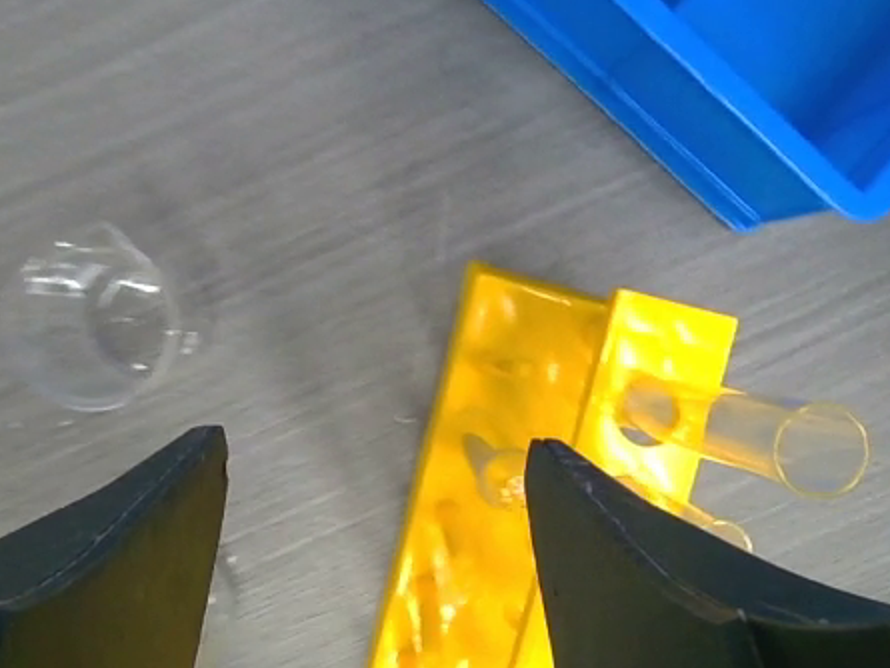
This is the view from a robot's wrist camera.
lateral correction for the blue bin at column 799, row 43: right
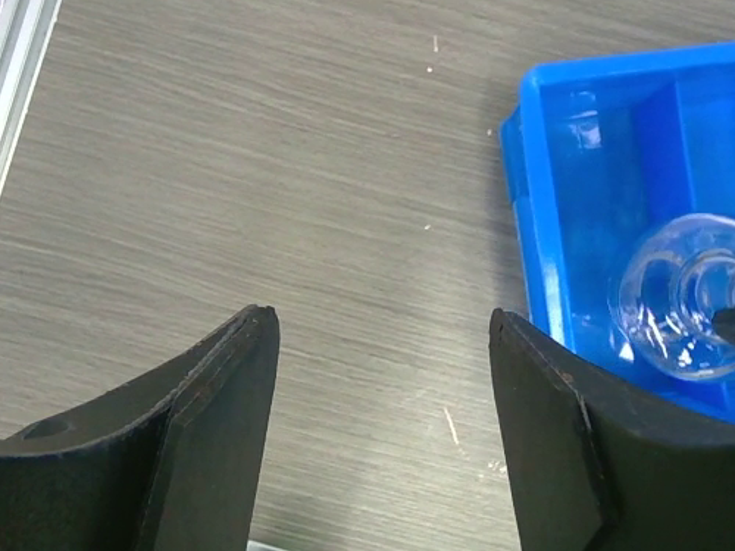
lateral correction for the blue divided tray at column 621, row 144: right
